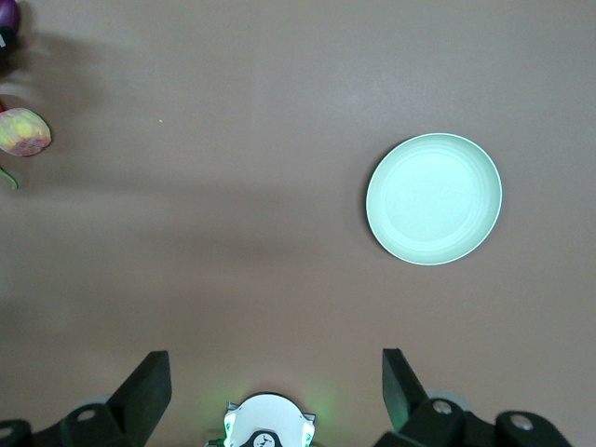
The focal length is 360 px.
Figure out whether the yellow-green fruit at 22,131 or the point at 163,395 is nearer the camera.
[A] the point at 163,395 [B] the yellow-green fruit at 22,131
[A]

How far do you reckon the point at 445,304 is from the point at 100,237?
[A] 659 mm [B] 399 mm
[A]

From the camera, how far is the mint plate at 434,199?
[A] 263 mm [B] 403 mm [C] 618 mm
[C]

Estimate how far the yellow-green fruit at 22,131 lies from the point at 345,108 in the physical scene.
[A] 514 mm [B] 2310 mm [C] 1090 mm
[A]

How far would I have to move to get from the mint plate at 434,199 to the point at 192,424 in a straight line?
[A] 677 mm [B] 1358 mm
[A]

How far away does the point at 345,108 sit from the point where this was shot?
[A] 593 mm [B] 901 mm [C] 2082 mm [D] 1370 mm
[A]

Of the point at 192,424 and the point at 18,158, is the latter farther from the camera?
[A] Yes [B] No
[B]

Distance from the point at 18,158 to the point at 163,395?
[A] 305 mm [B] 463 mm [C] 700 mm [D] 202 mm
[C]

